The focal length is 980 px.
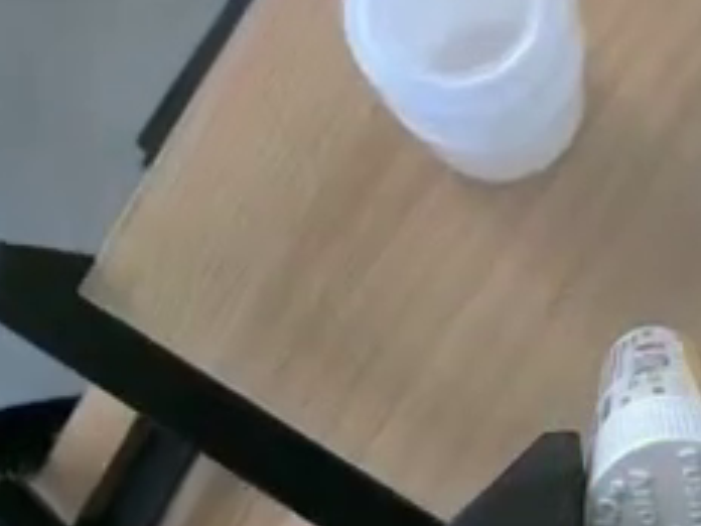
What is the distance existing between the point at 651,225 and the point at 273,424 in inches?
3.12

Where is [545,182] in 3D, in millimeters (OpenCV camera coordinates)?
(38, -16, 189)

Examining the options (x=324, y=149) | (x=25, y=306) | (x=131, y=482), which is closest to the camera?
(x=25, y=306)

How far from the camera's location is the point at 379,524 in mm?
162

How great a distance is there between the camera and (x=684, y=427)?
3.53 inches

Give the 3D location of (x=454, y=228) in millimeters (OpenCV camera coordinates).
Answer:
(21, -7, 193)

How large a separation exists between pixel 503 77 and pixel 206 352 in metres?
0.094

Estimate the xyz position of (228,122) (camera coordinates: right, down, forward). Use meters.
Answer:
(-0.022, -0.027, 0.206)

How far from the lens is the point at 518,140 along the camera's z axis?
0.158m

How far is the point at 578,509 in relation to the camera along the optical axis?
84mm

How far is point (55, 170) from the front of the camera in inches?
51.35

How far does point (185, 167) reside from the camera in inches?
8.16

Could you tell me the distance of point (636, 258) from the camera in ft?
0.604

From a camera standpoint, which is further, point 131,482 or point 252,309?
point 131,482

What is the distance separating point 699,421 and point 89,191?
124.9 cm

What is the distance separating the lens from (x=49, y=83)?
4.302 ft

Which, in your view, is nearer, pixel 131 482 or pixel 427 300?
pixel 427 300

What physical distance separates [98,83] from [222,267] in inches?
44.97

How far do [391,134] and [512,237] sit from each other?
0.102 feet

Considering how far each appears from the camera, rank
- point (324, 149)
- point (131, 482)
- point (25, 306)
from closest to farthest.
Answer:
point (25, 306)
point (324, 149)
point (131, 482)

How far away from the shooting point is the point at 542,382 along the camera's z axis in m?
0.188

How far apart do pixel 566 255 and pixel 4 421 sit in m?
0.252
